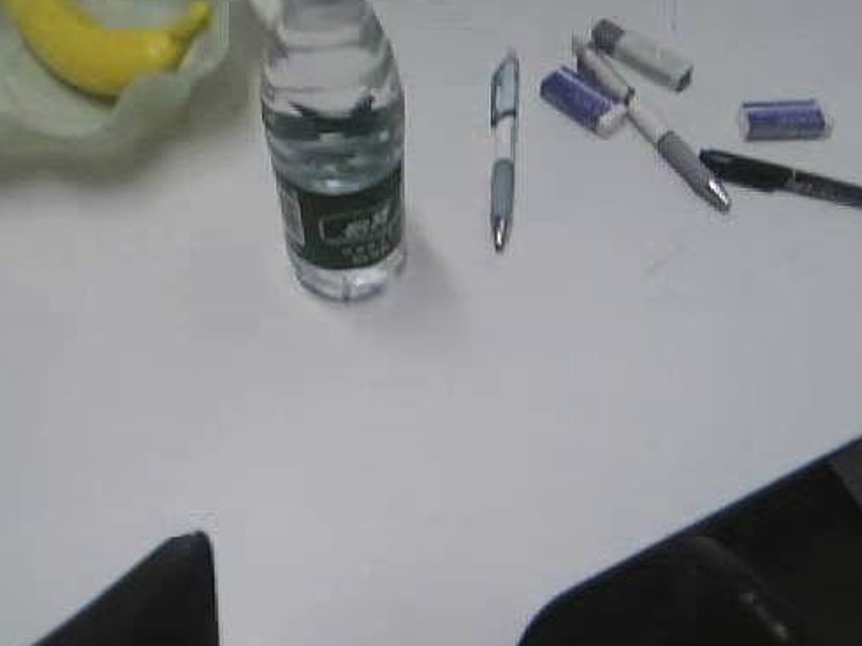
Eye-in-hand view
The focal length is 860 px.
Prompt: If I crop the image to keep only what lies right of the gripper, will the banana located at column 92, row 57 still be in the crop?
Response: no

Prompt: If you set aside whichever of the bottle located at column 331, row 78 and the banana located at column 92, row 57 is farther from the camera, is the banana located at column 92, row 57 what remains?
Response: no

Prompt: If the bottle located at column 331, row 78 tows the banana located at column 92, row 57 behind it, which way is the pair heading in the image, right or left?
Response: right

